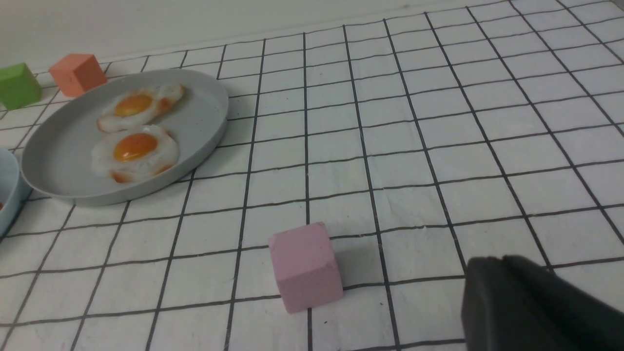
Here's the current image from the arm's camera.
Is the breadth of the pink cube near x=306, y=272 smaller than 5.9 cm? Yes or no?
yes
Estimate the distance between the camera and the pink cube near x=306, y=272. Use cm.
roughly 24.0 cm
